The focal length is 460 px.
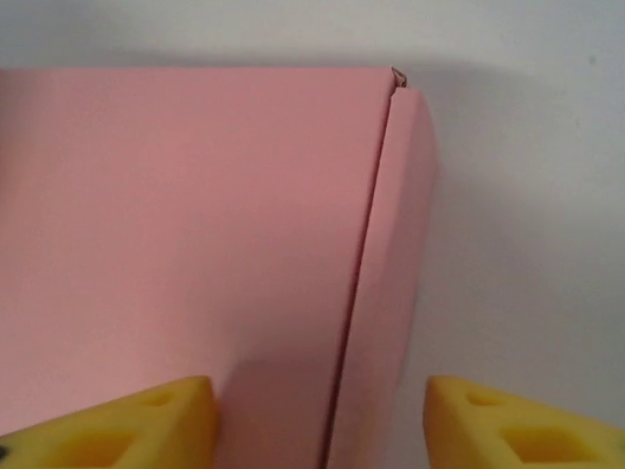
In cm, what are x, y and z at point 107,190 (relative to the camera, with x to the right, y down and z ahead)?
(-5.4, -1.2, 12.2)

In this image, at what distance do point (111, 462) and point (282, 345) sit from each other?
0.036 metres

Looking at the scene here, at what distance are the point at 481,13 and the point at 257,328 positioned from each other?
0.350 ft

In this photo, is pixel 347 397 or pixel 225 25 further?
pixel 225 25

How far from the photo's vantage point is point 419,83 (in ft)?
0.433

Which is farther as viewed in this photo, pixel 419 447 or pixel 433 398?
pixel 419 447

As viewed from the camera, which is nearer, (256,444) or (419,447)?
(256,444)

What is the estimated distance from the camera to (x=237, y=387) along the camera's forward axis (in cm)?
9.8

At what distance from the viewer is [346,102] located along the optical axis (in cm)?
9.9

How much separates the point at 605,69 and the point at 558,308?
0.062m

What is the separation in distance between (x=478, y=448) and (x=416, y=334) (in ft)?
0.176

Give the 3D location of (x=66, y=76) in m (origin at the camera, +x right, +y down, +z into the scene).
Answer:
(-0.073, -0.047, 0.136)

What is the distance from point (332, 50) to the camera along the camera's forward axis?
0.145 m

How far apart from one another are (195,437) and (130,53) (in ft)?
0.504

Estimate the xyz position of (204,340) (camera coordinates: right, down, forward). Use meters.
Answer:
(-0.024, 0.023, 0.103)

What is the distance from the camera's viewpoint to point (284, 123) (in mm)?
104

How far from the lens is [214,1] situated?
16.8cm

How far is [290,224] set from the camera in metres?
0.099

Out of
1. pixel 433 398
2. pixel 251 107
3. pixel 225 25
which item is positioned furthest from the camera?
pixel 225 25

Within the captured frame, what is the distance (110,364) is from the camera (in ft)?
0.367

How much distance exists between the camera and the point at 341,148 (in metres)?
0.097

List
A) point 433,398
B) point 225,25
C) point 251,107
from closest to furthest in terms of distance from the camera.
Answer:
point 433,398, point 251,107, point 225,25

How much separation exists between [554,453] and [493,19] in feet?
0.362
